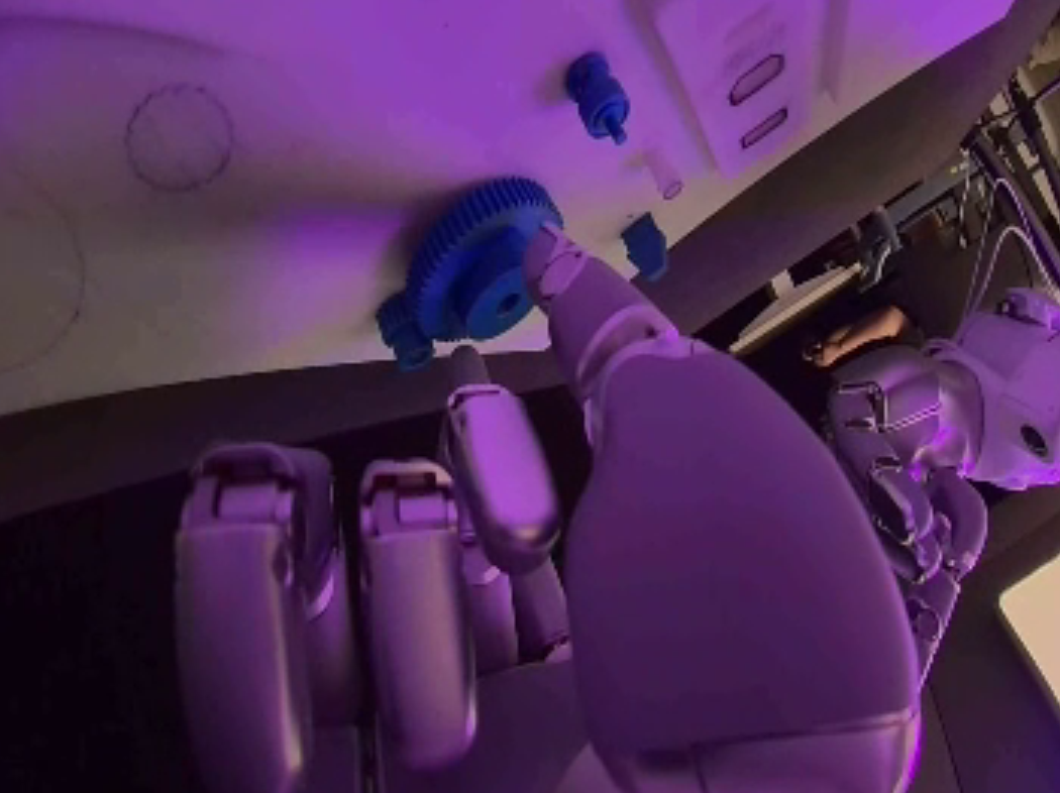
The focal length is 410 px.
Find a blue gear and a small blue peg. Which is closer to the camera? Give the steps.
Blue gear: pixel (483, 258), depth ~ 12.7 cm
Small blue peg: pixel (595, 95), depth ~ 9.4 cm
Comparison: 9.4 < 12.7
Closer to the camera: small blue peg
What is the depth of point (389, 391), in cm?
23.6
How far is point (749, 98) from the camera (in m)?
0.127
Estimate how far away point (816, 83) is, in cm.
13.9
